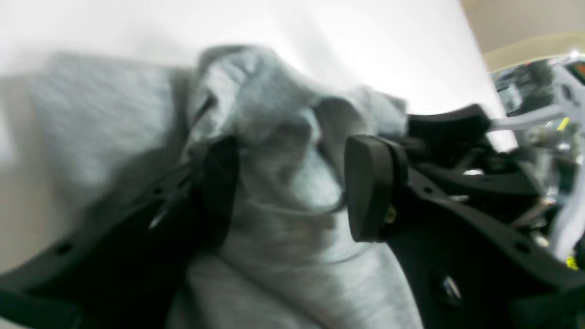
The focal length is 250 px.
The distance between the camera and pixel (374, 236) comes out to 9 cm.
Relative to the camera, pixel (370, 216) sits at a depth of 9 cm.
The z-distance from the camera to pixel (47, 140) is 9 cm.
